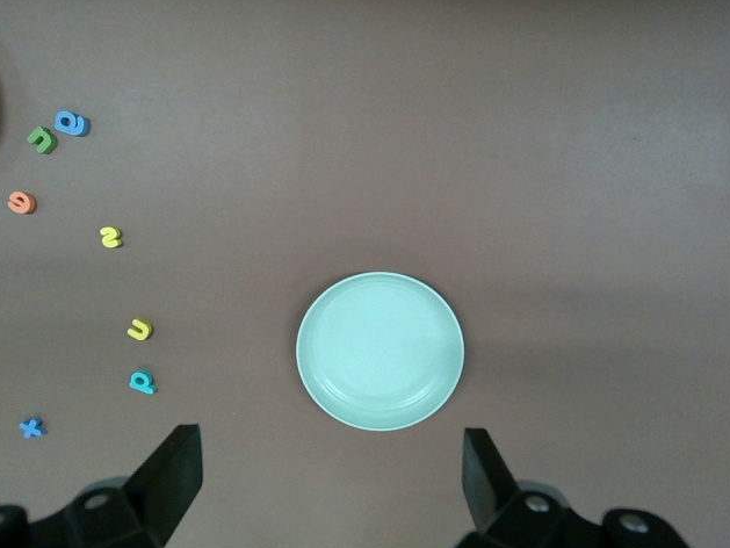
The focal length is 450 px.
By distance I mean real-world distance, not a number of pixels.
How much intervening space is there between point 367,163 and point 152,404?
41.2 cm

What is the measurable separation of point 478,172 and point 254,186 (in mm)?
258

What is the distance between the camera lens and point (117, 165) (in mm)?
525

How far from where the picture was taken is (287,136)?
511 millimetres

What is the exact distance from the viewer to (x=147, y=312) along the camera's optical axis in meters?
0.557

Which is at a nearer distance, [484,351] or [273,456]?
[484,351]

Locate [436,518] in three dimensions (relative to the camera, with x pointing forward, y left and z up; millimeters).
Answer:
(594, -96, -326)

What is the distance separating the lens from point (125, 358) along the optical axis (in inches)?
22.43

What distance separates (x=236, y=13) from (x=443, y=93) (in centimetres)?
24.5

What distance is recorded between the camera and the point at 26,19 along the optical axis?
499 mm

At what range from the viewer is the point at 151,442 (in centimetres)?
59.1

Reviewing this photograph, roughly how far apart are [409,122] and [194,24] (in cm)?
26.1

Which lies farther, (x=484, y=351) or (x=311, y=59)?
(x=484, y=351)

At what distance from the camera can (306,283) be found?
21.34 inches

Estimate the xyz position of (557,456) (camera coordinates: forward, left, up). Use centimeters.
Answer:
(57.0, -24.7, -23.4)

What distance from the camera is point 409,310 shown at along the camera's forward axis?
539 mm
